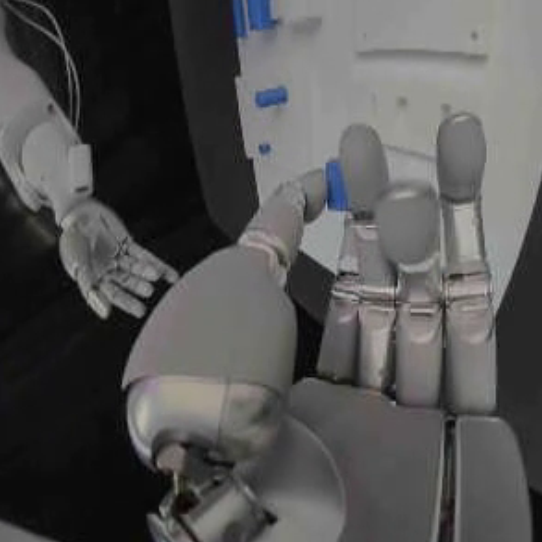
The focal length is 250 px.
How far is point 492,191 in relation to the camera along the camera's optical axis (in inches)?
5.13

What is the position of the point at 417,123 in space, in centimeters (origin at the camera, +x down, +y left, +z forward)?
(-9.0, -11.1, 15.5)

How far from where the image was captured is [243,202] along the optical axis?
518mm

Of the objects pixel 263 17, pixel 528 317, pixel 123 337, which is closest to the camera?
pixel 528 317

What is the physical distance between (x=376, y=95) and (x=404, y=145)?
4.3 cm

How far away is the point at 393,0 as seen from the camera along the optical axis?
125 millimetres

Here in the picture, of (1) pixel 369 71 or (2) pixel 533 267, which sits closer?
(2) pixel 533 267

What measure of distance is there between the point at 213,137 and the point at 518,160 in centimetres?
54.9

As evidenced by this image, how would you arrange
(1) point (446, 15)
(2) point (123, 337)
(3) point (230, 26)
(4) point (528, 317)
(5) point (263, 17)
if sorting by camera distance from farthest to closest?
1. (2) point (123, 337)
2. (3) point (230, 26)
3. (5) point (263, 17)
4. (4) point (528, 317)
5. (1) point (446, 15)

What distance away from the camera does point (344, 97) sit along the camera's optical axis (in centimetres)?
20.5

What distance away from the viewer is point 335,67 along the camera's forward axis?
0.655 ft

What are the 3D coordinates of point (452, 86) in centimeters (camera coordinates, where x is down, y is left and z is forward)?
(-10.2, -12.4, 12.2)

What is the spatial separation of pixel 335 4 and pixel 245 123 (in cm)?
21.5

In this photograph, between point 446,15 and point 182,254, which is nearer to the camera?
point 446,15

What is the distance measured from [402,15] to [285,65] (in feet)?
0.513

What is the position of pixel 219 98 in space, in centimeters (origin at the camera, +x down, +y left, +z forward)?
(-26.3, 10.8, 43.6)

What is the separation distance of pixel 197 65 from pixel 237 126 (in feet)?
0.654

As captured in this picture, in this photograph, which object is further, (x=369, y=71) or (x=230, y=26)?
(x=230, y=26)

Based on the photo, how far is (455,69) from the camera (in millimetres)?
116

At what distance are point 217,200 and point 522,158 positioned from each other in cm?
65.3

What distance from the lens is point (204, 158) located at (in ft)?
2.072

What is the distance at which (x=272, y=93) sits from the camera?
0.803ft

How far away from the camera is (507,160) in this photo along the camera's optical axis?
0.112 metres
